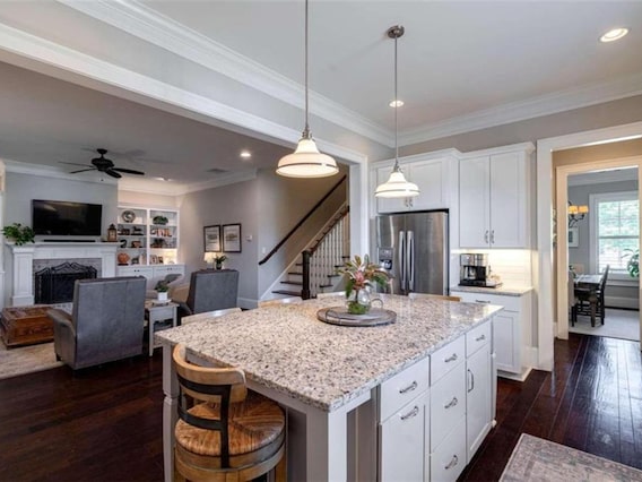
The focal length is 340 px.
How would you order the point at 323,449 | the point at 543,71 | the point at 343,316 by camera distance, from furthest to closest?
the point at 543,71
the point at 343,316
the point at 323,449

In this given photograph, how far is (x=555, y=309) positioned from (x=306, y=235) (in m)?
4.75

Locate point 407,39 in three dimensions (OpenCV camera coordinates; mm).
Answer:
(680, -1600, 2750)

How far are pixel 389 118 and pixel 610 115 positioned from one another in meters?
2.26

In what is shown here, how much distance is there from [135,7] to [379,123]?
3.12 metres

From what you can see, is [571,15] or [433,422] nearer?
[433,422]

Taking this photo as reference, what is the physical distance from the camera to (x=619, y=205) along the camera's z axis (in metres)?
7.54

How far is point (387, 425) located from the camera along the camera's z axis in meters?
1.40

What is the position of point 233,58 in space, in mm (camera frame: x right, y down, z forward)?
(-747, -1547, 2872)

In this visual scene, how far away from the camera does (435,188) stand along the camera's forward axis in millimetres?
4202

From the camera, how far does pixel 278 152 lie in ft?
19.0

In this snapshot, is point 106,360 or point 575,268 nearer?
point 106,360

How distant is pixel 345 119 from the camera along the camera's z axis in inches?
165

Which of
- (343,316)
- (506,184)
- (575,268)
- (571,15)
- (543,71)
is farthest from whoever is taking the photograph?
(575,268)

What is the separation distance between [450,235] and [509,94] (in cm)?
165

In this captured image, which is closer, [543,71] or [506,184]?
[543,71]

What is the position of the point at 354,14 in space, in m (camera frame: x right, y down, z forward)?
(0.23, -1.60, 2.43)

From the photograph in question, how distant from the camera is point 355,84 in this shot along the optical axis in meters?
3.46

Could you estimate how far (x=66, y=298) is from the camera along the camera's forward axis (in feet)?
22.5

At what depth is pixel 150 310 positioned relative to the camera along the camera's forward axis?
4.39 metres

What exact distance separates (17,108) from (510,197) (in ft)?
18.8

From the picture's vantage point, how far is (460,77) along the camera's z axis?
3.39 m

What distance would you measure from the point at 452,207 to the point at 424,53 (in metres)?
1.82
